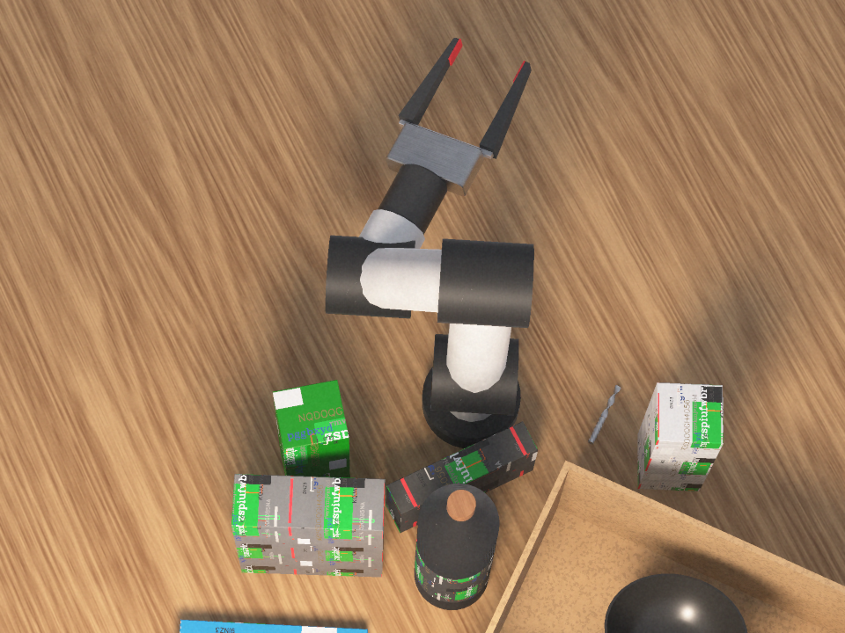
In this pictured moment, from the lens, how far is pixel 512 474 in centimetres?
268.9

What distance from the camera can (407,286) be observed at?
8.140ft

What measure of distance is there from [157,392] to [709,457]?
26.24 inches

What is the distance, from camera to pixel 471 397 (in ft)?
8.562

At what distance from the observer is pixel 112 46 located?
2900 mm

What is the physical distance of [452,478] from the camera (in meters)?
2.624

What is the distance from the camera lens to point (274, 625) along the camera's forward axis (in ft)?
8.586

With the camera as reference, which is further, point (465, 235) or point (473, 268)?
point (465, 235)

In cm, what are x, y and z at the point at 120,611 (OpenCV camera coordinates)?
(-35.1, 34.3, 265.1)

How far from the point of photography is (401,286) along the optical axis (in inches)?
98.01

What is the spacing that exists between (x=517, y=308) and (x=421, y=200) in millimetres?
270

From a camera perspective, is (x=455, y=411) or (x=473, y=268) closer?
(x=473, y=268)

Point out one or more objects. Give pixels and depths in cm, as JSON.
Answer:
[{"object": "box", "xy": [466, 467], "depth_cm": 262.9}]

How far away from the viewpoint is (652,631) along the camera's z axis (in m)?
2.545

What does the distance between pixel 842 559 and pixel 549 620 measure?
0.356 meters

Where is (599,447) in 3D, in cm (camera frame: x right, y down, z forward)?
(21.2, 15.7, 273.2)

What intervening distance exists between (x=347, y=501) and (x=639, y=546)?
40.3cm

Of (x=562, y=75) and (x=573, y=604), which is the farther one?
(x=562, y=75)
